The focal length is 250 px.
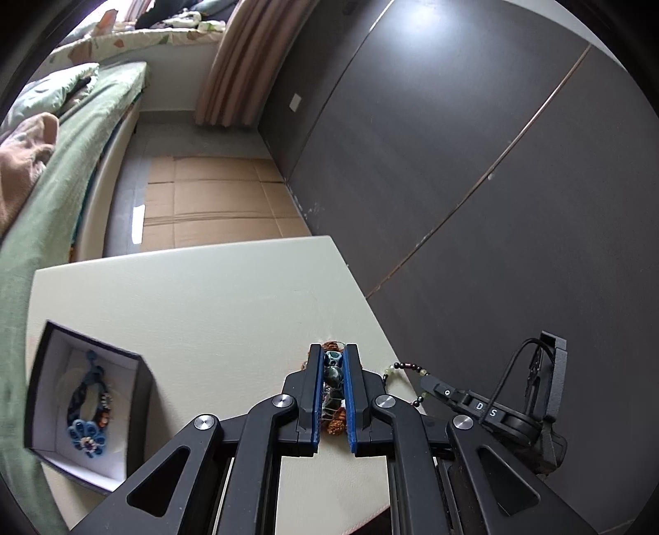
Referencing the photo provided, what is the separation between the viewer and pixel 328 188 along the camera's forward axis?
93.2 centimetres

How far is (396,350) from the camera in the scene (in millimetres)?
762

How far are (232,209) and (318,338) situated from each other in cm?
85.4

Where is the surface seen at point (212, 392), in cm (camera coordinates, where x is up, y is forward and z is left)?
(-9.8, 20.0, 10.9)

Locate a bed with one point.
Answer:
[62, 165]

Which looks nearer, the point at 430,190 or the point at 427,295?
the point at 430,190

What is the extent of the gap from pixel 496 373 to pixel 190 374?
2.058 ft

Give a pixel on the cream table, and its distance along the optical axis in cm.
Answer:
(206,313), 24.1 cm

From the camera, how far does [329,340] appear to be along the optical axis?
0.287 metres

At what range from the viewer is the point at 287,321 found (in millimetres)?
279

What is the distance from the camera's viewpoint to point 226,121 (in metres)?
1.202

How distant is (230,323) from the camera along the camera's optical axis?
0.247 meters

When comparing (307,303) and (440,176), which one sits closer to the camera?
(307,303)

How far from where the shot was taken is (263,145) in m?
1.349

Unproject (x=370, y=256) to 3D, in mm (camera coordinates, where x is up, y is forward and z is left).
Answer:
(97, 808, -126)

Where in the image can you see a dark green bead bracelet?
[332, 373]

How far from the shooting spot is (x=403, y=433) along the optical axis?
65 millimetres

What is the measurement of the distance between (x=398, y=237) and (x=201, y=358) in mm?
623

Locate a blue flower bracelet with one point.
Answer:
(87,412)

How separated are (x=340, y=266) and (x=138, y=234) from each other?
78.1 centimetres

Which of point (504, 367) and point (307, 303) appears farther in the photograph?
point (504, 367)
